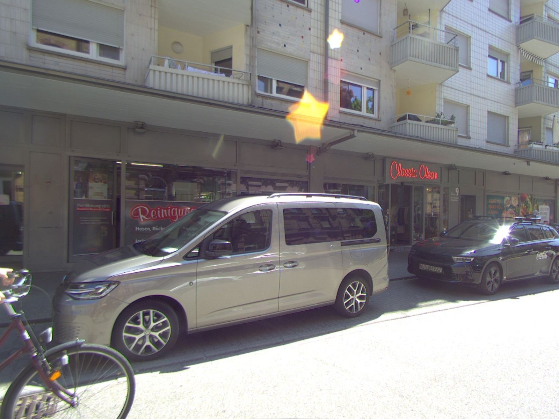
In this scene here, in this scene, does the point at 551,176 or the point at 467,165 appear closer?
the point at 467,165

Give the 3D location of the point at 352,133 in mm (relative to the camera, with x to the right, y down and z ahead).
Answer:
(2125, -2100, 9881)

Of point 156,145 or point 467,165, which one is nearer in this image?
point 156,145

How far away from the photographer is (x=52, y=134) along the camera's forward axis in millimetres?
7740

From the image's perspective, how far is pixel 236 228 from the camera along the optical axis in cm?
427

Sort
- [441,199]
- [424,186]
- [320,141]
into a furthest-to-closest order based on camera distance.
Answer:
[424,186] > [441,199] > [320,141]

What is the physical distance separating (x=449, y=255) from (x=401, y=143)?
15.6 ft

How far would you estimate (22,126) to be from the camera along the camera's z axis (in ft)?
24.7

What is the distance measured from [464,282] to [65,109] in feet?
31.5

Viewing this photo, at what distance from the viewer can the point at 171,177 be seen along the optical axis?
1518cm

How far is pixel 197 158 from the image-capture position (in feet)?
30.2

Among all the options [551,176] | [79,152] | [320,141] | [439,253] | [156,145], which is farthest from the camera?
[551,176]

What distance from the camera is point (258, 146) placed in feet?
33.0

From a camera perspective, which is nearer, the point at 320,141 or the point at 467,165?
the point at 320,141

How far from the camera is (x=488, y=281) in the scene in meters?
7.01

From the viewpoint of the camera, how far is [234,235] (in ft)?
14.2

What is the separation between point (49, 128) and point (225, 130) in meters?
3.95

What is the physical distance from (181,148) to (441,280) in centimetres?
710

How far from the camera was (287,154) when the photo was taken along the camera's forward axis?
10.6 metres

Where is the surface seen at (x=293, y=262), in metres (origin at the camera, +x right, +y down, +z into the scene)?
(0.19, 0.69, 4.67)

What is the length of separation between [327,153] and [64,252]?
7.59 meters

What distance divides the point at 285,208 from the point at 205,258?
1307mm

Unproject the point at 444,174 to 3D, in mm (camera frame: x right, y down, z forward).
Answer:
(6870, -1415, 14047)
